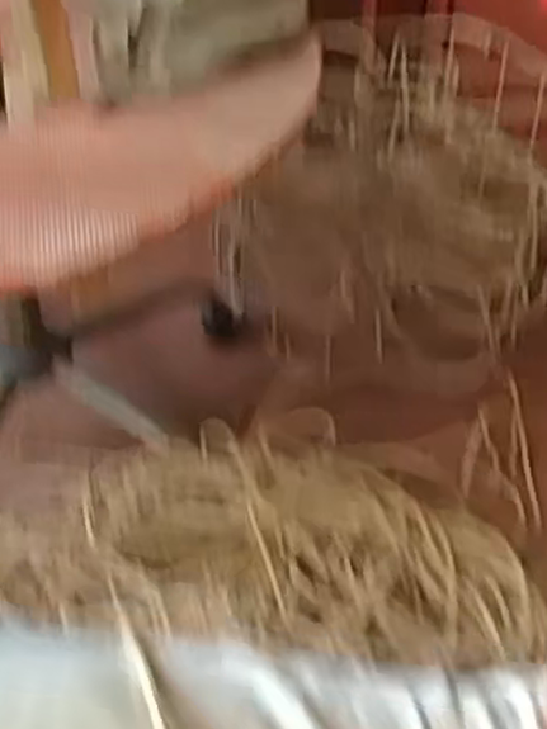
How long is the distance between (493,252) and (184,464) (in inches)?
20.18

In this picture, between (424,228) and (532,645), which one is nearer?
(532,645)

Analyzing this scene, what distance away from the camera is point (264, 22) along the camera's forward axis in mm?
743

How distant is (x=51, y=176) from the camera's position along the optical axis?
675mm

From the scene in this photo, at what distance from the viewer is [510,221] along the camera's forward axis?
1155 millimetres

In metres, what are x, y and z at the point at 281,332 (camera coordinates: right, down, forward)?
(0.008, -0.034, 1.089)

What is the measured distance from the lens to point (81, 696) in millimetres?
290

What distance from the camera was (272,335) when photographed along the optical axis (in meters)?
1.10

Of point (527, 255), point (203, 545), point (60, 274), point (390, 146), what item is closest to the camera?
point (60, 274)

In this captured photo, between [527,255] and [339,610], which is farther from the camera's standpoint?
[527,255]

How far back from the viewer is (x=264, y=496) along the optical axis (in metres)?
0.83

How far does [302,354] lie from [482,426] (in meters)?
0.22

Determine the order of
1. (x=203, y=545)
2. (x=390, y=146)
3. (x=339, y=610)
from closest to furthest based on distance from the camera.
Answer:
(x=339, y=610) → (x=203, y=545) → (x=390, y=146)

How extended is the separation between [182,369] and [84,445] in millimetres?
153

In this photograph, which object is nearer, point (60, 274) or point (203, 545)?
point (60, 274)

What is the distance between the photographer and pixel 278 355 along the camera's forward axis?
3.591 feet

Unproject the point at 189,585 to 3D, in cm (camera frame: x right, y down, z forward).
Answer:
(-6.6, 17.6, 75.3)

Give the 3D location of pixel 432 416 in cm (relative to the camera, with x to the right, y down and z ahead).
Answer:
(16.5, 5.6, 102.7)

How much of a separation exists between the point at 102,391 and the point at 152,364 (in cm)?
20.7

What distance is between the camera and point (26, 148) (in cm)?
67.4

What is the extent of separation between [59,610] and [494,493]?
464mm

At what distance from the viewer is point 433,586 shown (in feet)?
2.45

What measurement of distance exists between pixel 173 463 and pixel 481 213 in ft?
1.68
